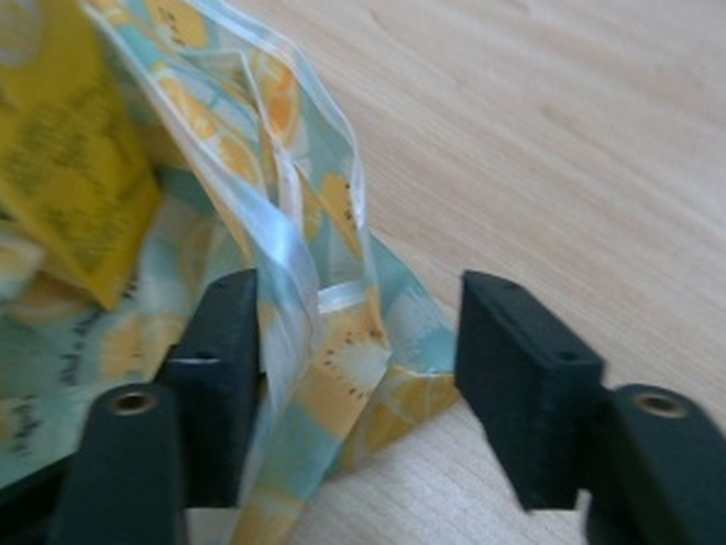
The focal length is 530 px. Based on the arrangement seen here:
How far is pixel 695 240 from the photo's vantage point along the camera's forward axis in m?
0.21

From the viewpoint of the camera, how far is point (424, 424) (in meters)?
0.17

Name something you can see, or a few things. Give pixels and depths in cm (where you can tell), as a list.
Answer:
- cloth (336, 353)
- yellow box (42, 142): 12.4 cm

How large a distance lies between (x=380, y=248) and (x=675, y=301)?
0.11 meters

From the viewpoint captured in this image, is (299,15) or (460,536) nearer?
(460,536)

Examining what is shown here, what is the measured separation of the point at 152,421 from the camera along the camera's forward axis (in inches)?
2.40

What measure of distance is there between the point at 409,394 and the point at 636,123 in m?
0.16

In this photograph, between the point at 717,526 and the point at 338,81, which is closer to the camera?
the point at 717,526

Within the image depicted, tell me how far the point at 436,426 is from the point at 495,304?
91 millimetres

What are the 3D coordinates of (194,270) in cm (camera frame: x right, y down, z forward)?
(-5.8, -0.1, 17.9)

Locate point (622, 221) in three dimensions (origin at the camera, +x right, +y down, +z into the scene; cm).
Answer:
(9.7, -1.9, 21.0)

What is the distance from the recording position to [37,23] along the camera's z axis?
0.11m

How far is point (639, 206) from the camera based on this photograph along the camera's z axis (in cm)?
21.4

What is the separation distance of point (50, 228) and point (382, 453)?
11.5cm

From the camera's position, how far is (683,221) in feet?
0.70

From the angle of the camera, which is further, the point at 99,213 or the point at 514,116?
the point at 514,116

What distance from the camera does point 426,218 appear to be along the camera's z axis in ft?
0.66

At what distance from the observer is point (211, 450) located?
71 mm
